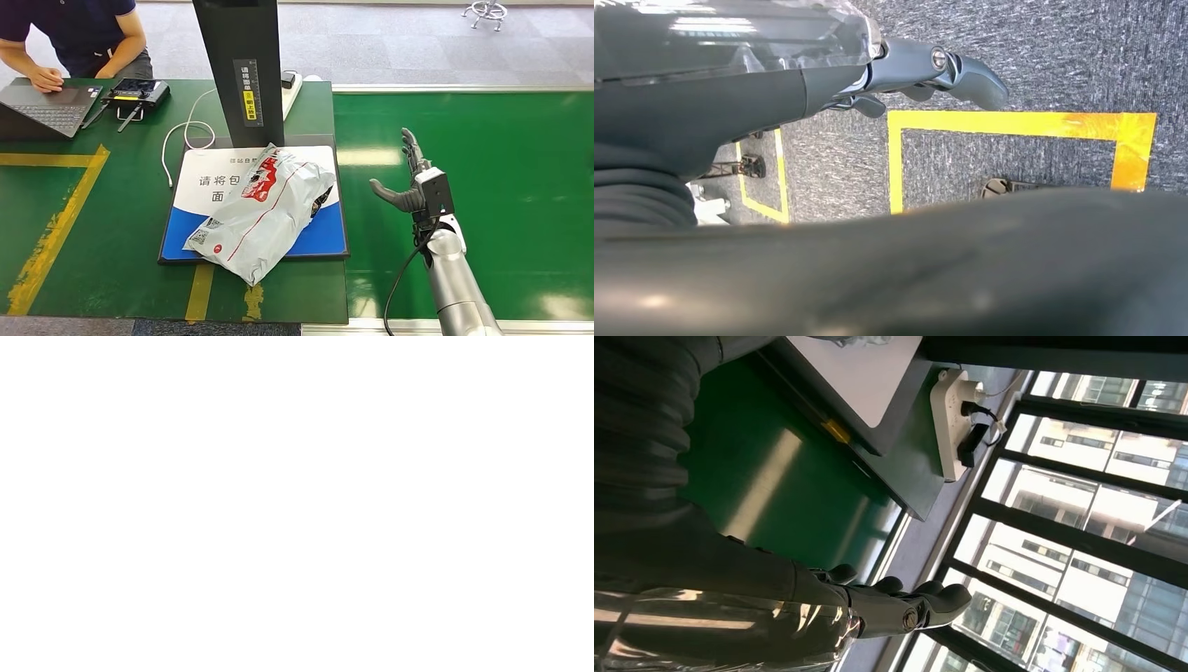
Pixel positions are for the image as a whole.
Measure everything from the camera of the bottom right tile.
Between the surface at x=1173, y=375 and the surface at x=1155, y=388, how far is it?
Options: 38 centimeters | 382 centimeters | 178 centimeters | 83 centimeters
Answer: 382 centimeters
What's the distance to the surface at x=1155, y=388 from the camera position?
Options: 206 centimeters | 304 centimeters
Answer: 304 centimeters
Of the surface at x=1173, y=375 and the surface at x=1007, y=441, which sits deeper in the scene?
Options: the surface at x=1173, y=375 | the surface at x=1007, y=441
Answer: the surface at x=1007, y=441
